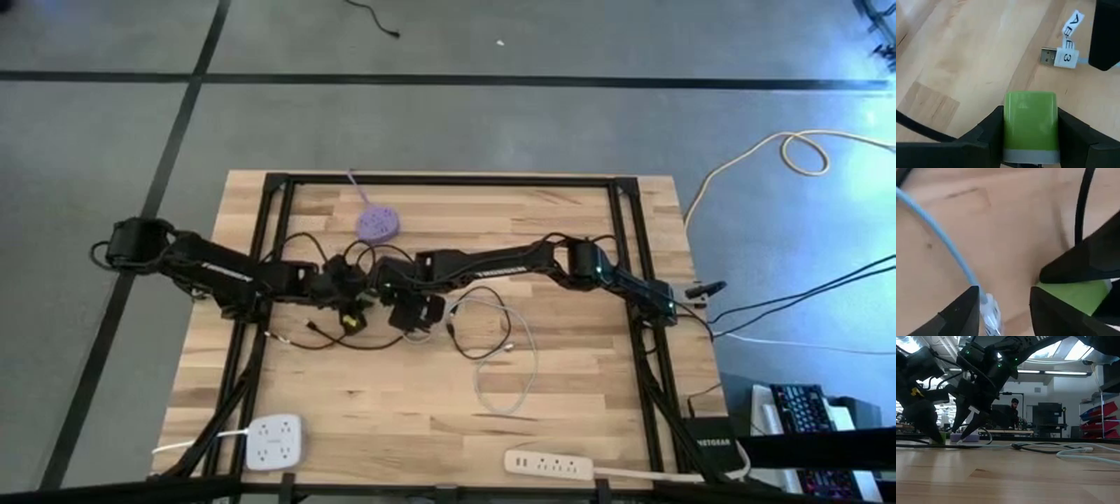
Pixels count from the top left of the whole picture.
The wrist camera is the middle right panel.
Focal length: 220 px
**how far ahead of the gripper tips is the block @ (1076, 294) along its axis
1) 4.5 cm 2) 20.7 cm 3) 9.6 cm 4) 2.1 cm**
4) 2.1 cm

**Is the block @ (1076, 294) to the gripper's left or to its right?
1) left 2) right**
2) right

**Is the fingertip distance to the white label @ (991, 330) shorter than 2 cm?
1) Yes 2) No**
2) No

